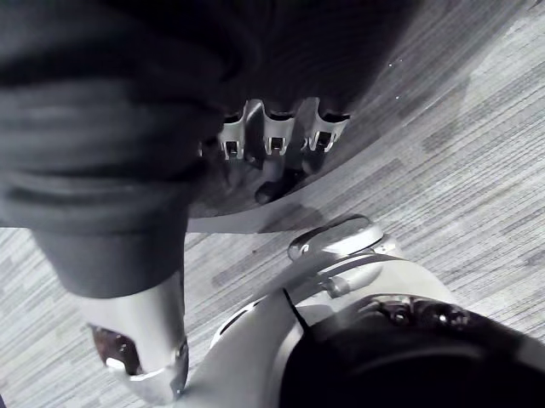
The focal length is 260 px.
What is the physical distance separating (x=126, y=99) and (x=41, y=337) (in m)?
1.227

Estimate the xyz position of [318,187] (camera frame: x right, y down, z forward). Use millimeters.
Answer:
(124, -63, 599)

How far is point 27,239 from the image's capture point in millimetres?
921

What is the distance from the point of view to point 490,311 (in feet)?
1.643

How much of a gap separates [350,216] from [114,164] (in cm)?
57.7

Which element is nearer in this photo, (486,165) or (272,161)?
(272,161)

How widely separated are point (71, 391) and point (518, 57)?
1495 mm

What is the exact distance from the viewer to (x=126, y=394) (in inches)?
30.09

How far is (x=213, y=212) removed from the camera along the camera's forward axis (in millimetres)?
192

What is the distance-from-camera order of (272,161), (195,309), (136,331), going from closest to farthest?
(136,331)
(272,161)
(195,309)

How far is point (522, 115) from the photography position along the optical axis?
49.1 cm

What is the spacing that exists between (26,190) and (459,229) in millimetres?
643

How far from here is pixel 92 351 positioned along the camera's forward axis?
0.811 metres

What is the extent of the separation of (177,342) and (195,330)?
689 millimetres

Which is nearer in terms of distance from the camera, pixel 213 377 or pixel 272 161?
pixel 213 377

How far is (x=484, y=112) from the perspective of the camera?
1.676 feet

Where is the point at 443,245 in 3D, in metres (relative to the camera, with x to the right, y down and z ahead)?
(0.363, 0.064, 0.526)

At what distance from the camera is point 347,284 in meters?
0.172

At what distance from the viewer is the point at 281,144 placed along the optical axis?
0.141 meters

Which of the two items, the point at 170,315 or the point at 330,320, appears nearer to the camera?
the point at 170,315

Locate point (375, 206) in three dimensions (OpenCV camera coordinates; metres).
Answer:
(0.241, -0.018, 0.563)

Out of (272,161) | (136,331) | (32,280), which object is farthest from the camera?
(32,280)

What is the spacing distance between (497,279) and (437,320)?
1.842ft
